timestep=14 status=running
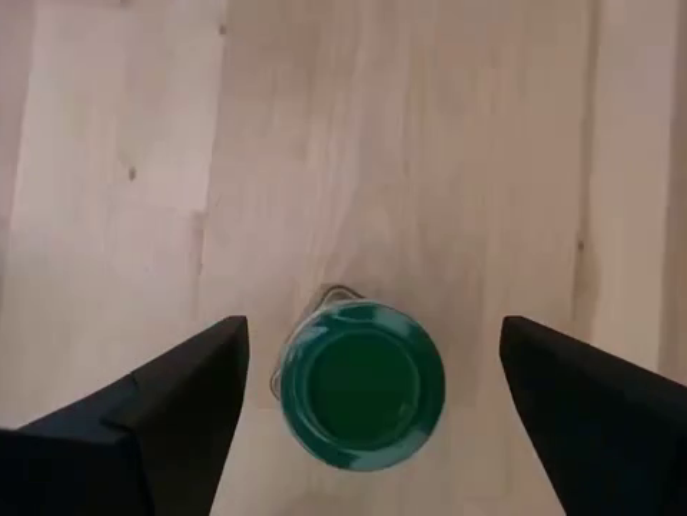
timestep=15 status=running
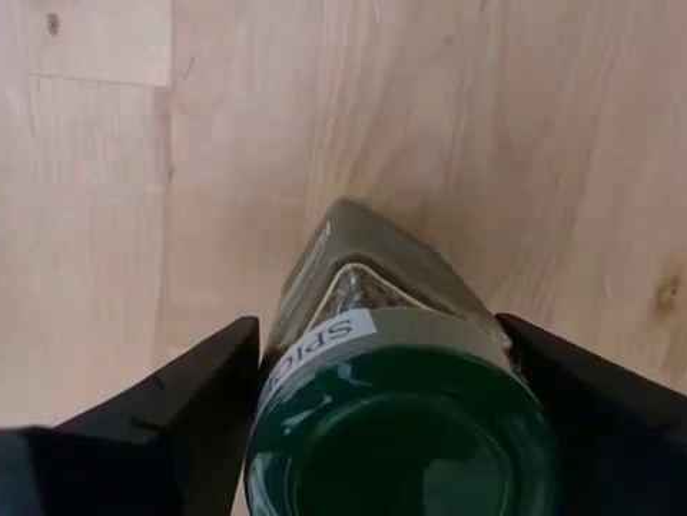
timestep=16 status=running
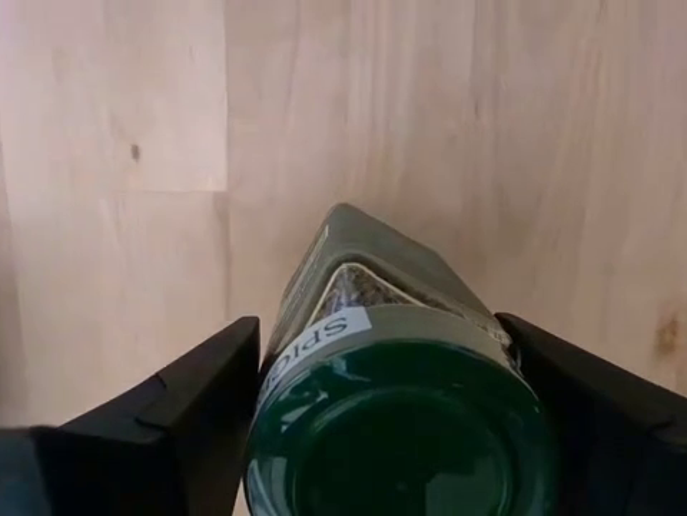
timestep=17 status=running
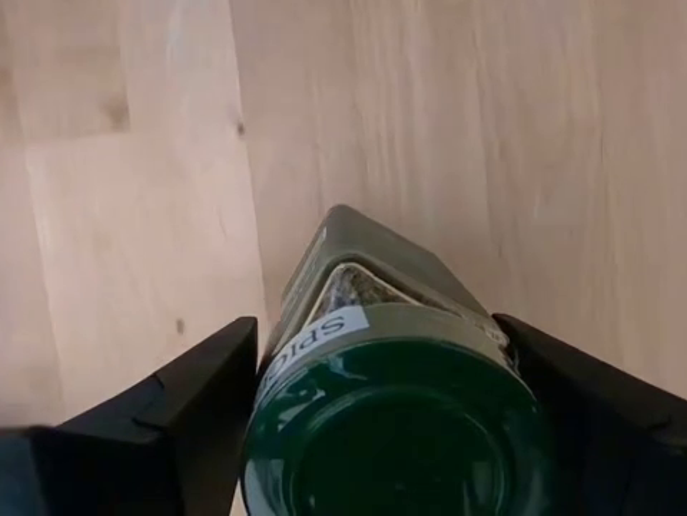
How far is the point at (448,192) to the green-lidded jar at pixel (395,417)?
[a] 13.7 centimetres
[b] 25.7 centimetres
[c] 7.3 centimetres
a
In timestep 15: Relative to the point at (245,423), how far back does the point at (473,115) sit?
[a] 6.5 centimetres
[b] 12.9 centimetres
a
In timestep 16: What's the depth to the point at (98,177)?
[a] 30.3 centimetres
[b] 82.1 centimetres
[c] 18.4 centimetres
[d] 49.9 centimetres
c
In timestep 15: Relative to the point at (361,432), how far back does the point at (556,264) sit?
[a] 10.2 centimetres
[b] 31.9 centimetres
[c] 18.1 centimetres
a
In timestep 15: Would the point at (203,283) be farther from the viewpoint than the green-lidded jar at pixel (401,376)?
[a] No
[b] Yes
b
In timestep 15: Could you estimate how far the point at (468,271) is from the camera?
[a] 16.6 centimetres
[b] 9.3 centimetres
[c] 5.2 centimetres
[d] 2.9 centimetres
a
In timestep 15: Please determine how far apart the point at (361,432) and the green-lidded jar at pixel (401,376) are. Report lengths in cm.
1.0 centimetres
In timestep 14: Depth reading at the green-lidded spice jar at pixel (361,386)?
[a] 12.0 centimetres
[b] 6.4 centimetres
a
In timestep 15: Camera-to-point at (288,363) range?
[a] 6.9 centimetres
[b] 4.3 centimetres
a
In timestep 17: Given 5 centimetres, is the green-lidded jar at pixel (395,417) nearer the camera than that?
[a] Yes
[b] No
b
